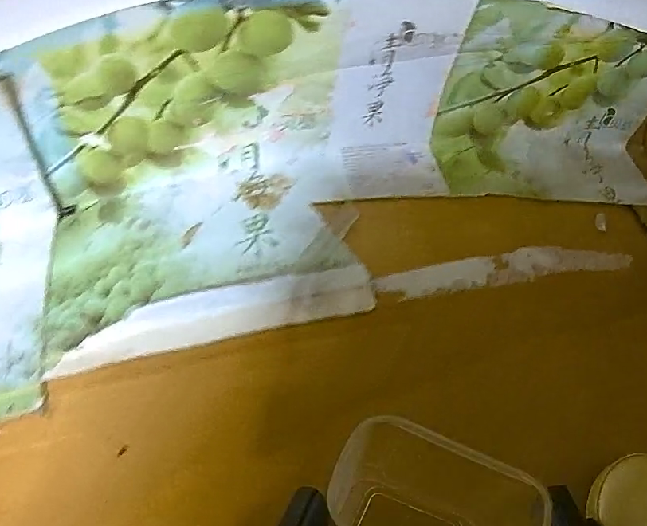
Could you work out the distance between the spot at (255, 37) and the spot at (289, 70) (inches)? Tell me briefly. Best guess: 1.0in.
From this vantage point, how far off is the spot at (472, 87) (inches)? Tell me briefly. Roughly 9.8in from the viewpoint.
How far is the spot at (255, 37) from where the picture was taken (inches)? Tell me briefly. The spot at (255, 37) sits about 7.9in away.
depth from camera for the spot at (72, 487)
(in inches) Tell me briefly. Approximately 6.3in.
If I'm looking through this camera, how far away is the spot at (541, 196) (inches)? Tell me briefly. Somewhere near 10.4in.
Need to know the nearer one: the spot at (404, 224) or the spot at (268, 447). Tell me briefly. That's the spot at (268, 447).
